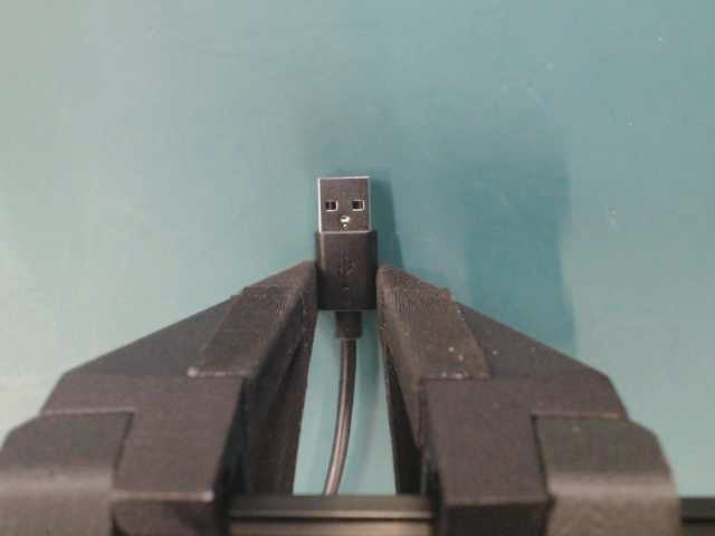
Estimate the distance between the camera and the USB @ <345, 239>.
Answer:
16.2cm.
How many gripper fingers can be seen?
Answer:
Two fingers
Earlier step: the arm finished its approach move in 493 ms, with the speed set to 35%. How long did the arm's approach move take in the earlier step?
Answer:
493 ms
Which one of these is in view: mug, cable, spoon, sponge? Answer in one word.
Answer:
Cable
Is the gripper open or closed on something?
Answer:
Closed on something
